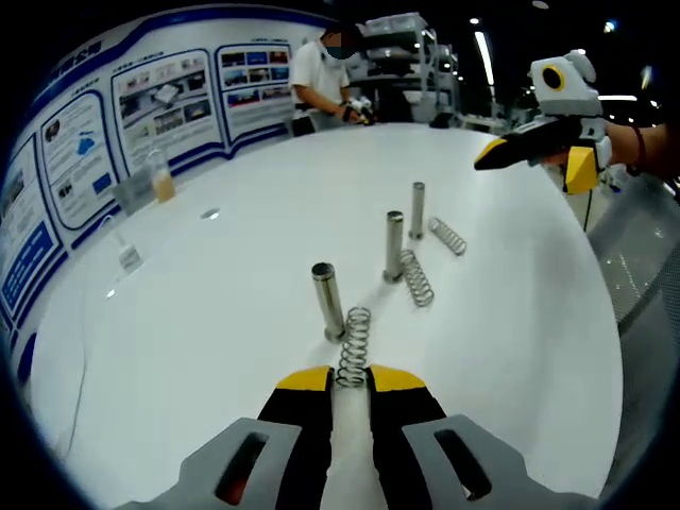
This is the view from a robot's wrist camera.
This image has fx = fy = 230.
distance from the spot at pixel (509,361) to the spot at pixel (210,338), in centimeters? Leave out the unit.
21.7
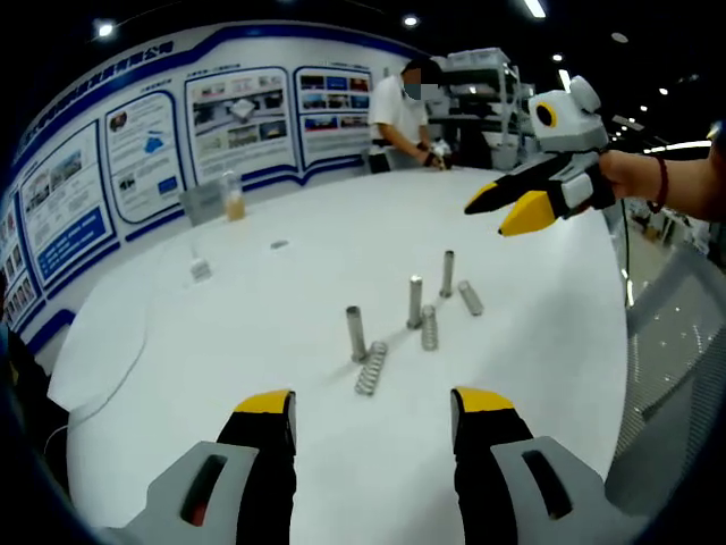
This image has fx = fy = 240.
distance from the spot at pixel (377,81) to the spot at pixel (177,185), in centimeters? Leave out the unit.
238.4
